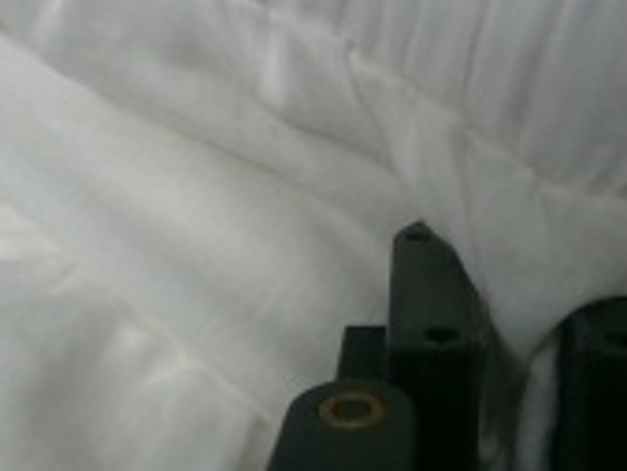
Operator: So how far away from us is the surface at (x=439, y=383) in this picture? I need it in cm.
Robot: 7.5 centimetres
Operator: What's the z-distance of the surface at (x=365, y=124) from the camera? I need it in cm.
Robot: 10.1 centimetres
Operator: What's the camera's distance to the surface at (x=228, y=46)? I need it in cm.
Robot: 11.5 centimetres
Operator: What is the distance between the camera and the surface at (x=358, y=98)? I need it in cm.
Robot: 10.0 centimetres
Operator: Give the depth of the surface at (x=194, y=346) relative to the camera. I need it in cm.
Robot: 11.7 centimetres
